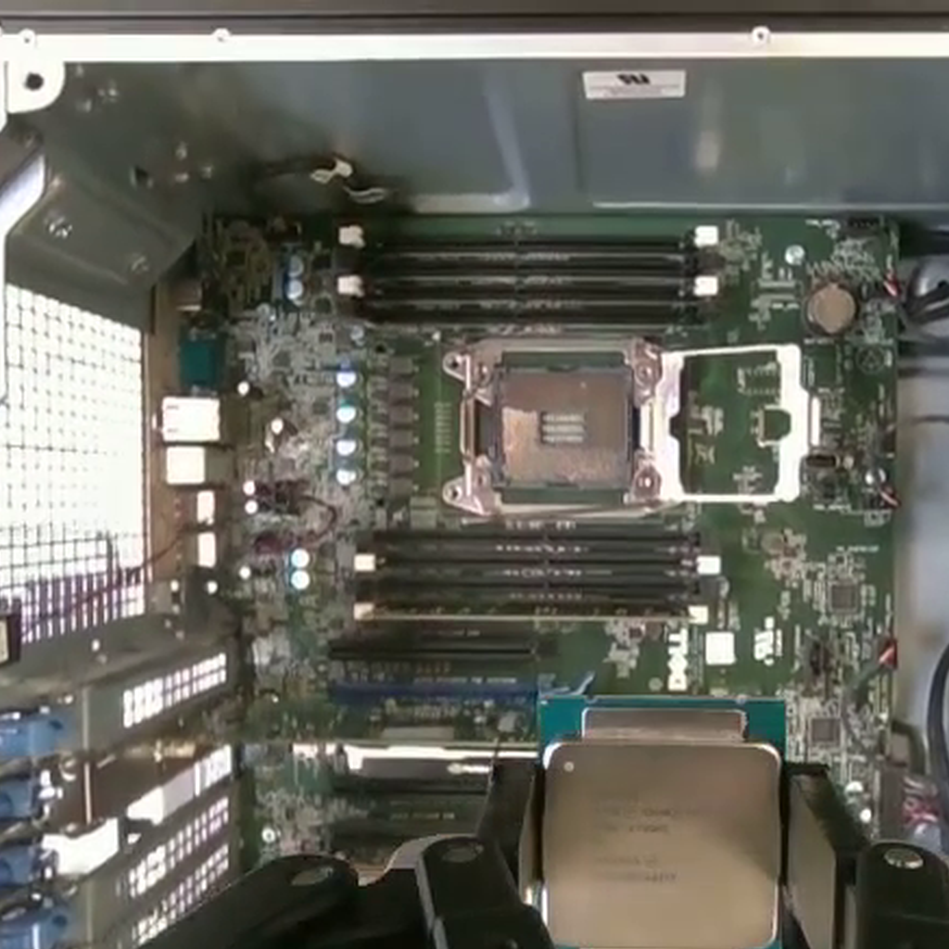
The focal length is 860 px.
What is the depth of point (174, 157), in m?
0.295
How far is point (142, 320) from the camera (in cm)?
33.3
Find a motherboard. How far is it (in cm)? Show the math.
Position in the image: (557, 454)
Edges: (227, 535), (893, 508)
Apparent size = √((893 - 227)² + (535 - 508)²) = 667 px
Physical size ≈ 28.6 cm
Distance = focal length × physical size / apparent size = 860 × 28.6 / 667 = 36.9 cm
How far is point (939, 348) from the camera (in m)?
0.383
